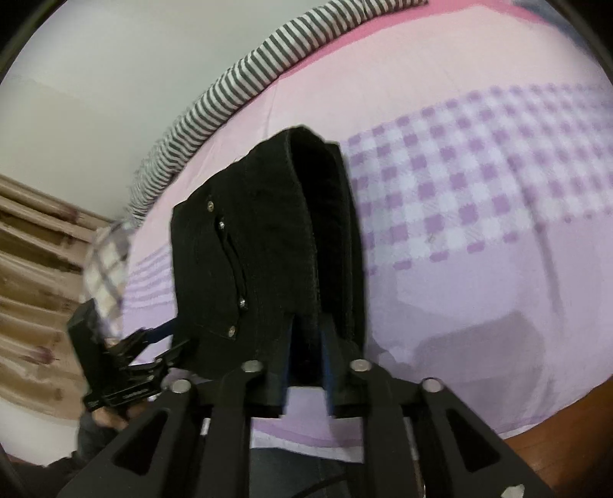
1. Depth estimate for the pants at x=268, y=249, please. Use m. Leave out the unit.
0.140
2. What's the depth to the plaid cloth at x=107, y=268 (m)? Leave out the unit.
0.656
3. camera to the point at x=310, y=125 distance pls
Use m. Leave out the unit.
0.244
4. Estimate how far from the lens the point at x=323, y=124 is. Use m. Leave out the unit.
0.230
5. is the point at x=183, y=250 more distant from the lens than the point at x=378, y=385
yes
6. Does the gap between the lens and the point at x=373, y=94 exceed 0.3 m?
no
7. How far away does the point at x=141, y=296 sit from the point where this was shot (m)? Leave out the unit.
0.468
